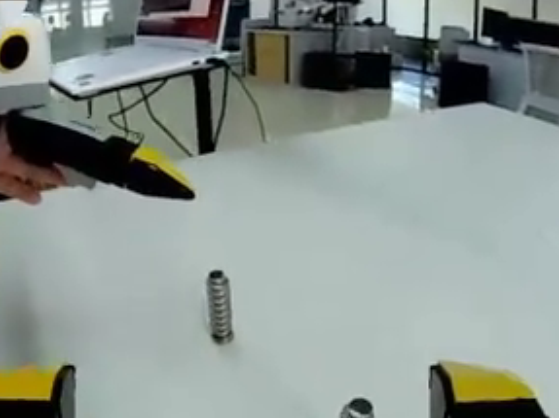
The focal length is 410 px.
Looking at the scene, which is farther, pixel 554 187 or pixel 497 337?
pixel 554 187

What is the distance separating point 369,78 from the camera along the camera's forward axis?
187.82 inches

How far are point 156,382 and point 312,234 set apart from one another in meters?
0.26

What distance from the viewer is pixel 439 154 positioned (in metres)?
0.77

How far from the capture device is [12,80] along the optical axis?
0.21 metres

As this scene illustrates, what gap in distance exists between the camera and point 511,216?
0.53 metres

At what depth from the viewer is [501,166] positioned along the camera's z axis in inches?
29.02

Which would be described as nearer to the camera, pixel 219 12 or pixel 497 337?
pixel 497 337

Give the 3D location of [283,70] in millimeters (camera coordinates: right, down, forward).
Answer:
(68, -1666, 4803)

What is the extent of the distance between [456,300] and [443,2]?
5827 mm

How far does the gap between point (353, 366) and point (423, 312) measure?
0.09m

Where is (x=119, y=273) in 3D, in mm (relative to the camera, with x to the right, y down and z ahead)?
(-153, 63, 374)

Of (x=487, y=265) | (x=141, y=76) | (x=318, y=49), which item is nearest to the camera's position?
(x=487, y=265)

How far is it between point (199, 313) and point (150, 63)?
1.549 feet

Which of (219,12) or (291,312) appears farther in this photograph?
(219,12)

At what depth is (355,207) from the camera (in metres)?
0.54

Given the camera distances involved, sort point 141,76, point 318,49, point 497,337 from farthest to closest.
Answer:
point 318,49
point 141,76
point 497,337

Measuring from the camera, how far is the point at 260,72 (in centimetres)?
492.0

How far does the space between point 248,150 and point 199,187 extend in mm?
197

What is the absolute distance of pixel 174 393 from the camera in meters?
0.25

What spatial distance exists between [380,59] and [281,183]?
15.409ft

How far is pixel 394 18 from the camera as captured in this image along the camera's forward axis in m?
5.34

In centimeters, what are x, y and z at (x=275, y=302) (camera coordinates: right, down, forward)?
(-0.3, 8.0, 34.7)
